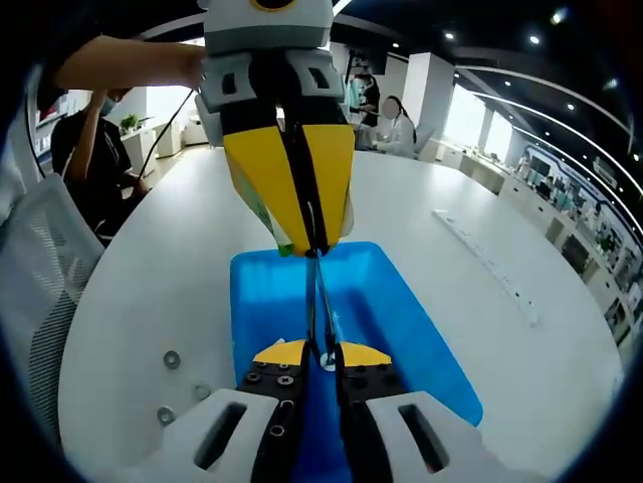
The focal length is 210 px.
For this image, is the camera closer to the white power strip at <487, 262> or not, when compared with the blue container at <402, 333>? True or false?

False.

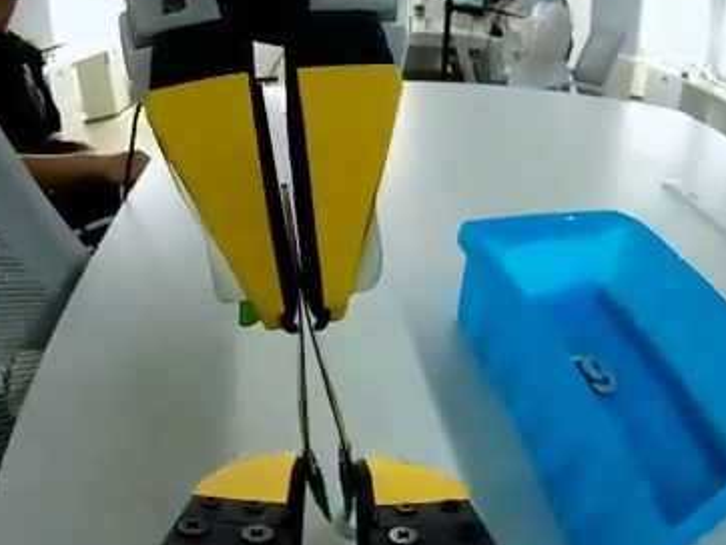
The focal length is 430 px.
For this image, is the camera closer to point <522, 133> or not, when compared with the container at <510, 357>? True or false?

False.

